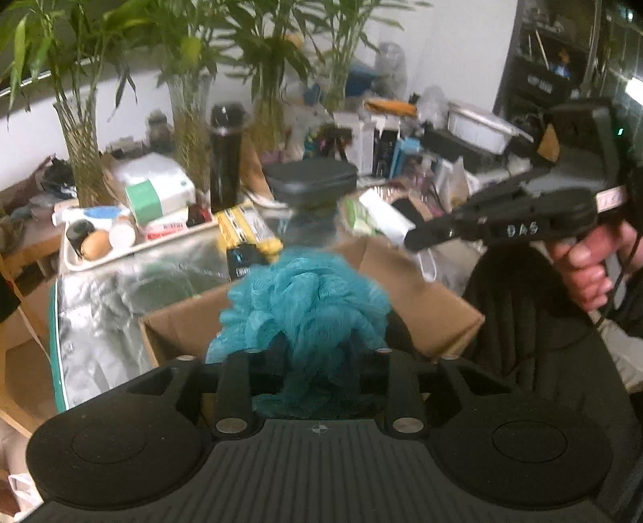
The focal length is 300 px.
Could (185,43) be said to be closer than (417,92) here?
Yes

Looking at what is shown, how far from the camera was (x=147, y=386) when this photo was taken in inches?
2.90

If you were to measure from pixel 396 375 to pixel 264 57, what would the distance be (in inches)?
29.18

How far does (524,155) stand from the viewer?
0.92 m

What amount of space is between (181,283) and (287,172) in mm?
344

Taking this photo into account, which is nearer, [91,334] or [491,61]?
[91,334]

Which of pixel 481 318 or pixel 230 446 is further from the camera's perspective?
pixel 481 318

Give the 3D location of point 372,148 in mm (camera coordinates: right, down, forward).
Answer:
(151, -338, 789)

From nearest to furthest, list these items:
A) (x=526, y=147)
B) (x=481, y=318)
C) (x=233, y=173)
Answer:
(x=481, y=318) < (x=233, y=173) < (x=526, y=147)

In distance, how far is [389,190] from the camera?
73.4 cm

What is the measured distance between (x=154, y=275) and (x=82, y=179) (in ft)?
1.01

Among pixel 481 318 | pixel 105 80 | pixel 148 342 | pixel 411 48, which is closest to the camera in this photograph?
pixel 148 342

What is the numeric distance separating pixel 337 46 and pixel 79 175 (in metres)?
0.77

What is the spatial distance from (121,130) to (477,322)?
120.6 cm

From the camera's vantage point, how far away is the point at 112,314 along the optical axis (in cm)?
38.2

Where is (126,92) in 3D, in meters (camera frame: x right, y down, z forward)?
(-0.698, -0.633, 0.770)

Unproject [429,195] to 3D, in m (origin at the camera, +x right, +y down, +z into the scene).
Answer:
(0.302, -0.200, 0.766)

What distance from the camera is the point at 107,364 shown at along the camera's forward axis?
32.0 cm

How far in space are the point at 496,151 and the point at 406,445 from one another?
0.94 metres

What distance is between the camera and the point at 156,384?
0.252ft

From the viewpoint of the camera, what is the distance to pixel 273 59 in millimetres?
588

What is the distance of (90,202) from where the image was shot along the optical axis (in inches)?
19.93

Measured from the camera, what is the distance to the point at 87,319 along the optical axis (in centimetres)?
36.1
